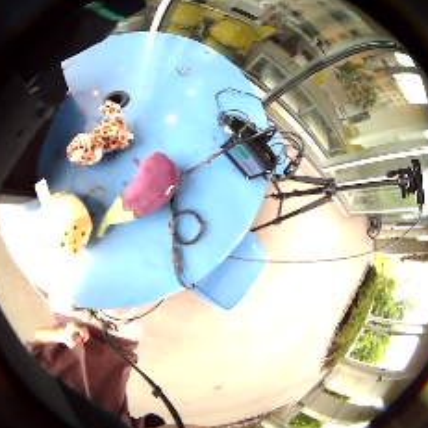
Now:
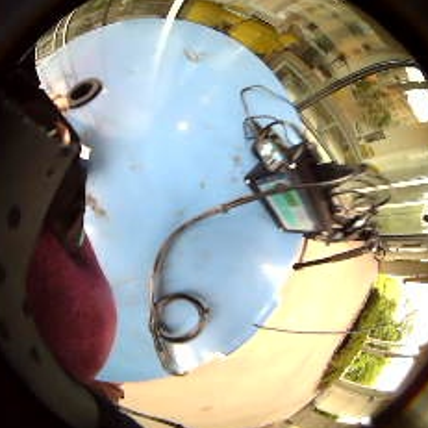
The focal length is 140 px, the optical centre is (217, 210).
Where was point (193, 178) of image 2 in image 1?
[191, 147]
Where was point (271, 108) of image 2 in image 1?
[239, 103]
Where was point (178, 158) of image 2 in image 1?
[182, 137]
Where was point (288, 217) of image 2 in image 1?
[247, 167]
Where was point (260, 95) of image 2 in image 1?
[230, 95]
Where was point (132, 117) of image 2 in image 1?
[152, 116]
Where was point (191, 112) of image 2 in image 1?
[186, 111]
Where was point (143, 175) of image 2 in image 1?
[164, 146]
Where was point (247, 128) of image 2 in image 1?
[220, 119]
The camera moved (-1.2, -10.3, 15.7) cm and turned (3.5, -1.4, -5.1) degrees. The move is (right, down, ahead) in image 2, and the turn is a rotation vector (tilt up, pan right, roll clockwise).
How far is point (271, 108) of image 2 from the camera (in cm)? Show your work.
In image 1: (239, 103)
Lens distortion: too large to triangulate
Depth by eye ≈ 28.1 cm
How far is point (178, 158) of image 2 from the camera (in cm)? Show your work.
In image 1: (182, 137)
Lens distortion: too large to triangulate
Depth by eye ≈ 19.1 cm
